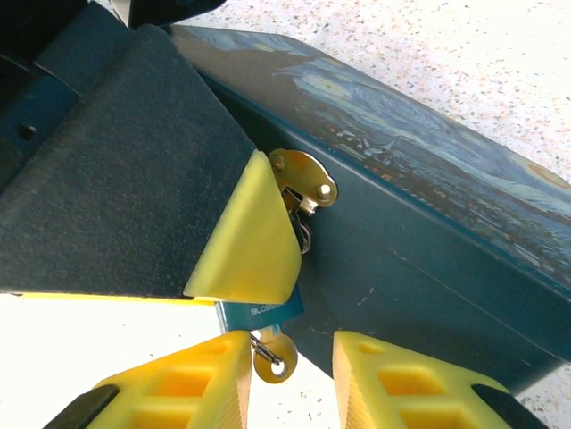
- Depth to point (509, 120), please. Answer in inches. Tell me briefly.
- 10 inches, roughly.
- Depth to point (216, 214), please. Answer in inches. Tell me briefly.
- 3 inches, roughly.
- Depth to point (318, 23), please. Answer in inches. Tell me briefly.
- 11 inches, roughly.
